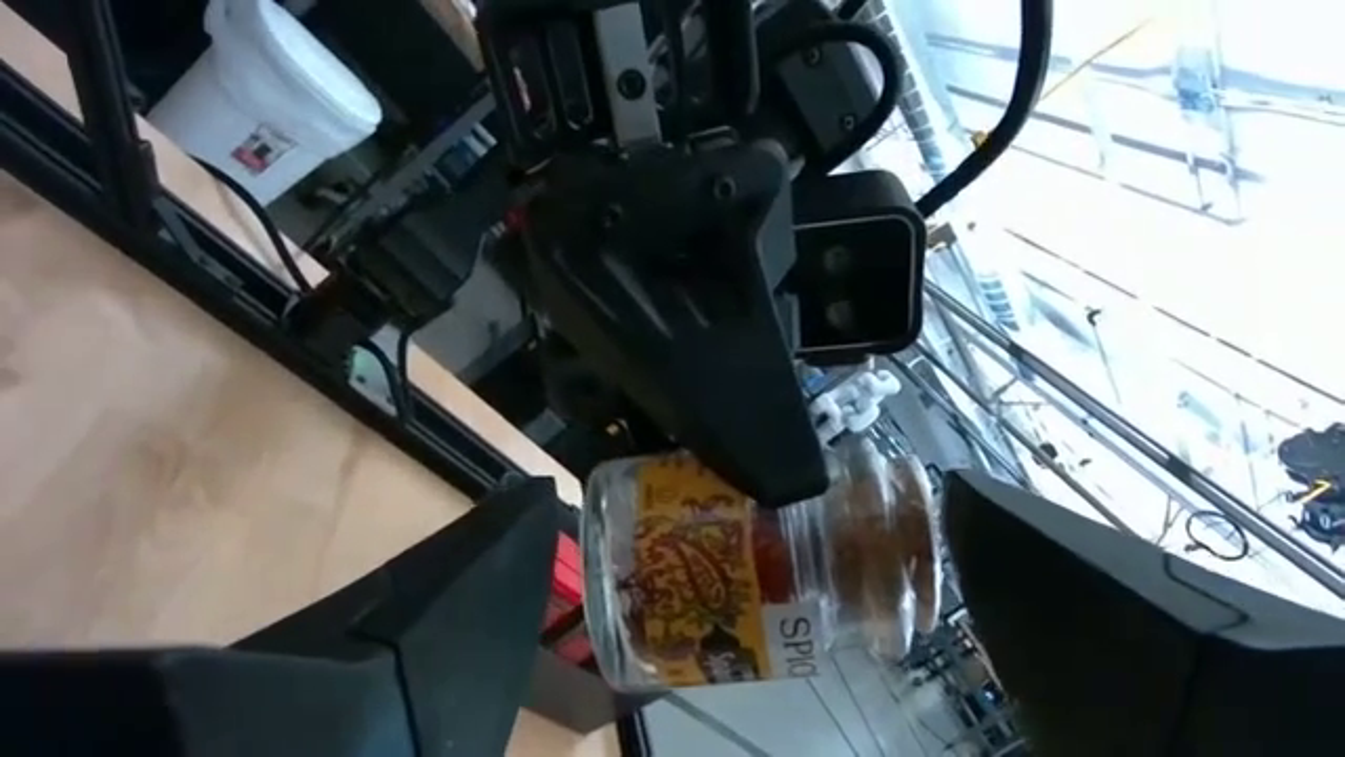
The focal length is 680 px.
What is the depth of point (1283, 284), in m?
3.340
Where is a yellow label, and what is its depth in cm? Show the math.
Position in the image: (698, 631)
Endpoints: (678, 454), (703, 682)
Apparent size = √((703 − 678)² + (682 − 454)²) = 229 px
True size ≈ 3.7 cm
Distance = focal length × true size ÷ apparent size = 680 × 3.7 ÷ 229 = 11.0 cm
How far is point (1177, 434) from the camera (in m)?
4.240
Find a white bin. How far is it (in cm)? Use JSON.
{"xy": [267, 108], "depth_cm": 174.1}
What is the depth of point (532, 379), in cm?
224.8
